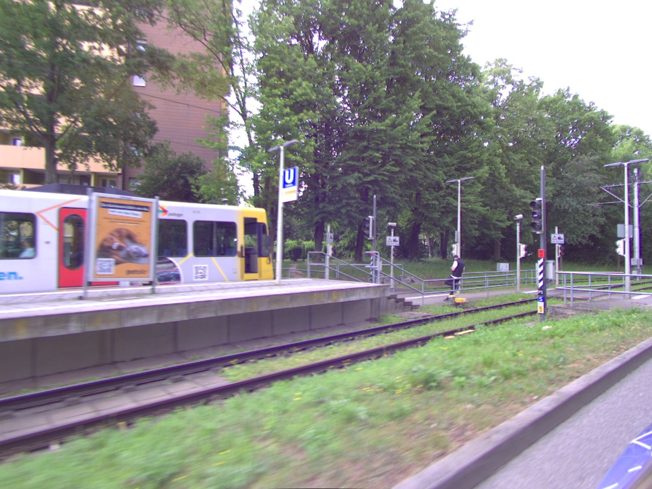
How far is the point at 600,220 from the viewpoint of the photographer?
40620 mm

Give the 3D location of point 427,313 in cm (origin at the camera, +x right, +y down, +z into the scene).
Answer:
(315, 207, 1263)

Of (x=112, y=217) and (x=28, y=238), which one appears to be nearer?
(x=112, y=217)

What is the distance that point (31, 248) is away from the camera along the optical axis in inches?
397

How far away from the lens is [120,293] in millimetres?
9137

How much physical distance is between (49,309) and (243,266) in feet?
24.2

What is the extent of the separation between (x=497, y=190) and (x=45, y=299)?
122 ft

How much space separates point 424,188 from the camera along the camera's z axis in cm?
2935

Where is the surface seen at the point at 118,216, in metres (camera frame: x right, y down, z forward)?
(-4.67, -0.61, 9.00)

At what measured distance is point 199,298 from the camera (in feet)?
26.1

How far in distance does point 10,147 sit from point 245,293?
31.6 m

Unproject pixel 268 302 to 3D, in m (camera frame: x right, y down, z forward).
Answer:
(-1.28, 1.26, 9.02)

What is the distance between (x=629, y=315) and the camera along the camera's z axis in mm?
8447

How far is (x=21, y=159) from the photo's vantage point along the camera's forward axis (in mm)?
30134

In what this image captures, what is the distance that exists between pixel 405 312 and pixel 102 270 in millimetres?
8450

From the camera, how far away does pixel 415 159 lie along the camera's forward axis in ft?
75.5

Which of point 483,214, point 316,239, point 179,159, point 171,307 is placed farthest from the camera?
point 483,214

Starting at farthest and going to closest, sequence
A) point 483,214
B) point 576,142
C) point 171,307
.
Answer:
point 576,142
point 483,214
point 171,307

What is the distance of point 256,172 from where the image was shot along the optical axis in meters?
19.7

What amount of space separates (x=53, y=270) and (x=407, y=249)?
2991 cm

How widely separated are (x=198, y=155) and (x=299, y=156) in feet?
41.8

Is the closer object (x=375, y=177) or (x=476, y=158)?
(x=375, y=177)
